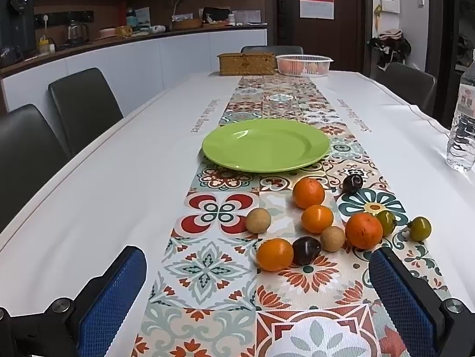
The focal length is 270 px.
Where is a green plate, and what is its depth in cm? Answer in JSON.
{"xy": [261, 145], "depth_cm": 48.7}
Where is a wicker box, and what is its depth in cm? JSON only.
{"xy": [232, 63], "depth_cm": 115.9}
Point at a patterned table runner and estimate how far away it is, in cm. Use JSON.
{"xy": [242, 354], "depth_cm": 17.3}
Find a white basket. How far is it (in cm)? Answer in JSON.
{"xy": [291, 65], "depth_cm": 113.8}
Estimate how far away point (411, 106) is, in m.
0.74
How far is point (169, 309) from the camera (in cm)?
20.9
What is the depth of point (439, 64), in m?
1.61
